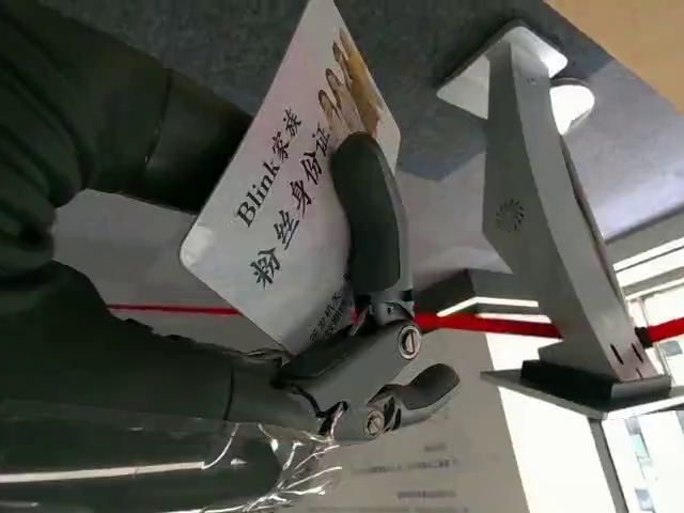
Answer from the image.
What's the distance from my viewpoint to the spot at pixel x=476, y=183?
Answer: Looks like 81.0 in.
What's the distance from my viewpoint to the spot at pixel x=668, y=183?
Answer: Looks like 94.3 in.
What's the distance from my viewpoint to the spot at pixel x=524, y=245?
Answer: Looks like 45.7 in.
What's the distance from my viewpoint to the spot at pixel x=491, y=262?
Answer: Looks like 120.9 in.
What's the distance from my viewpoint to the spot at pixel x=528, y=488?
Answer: Looks like 99.2 in.
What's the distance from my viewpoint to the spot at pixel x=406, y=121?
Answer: Looks like 62.7 in.
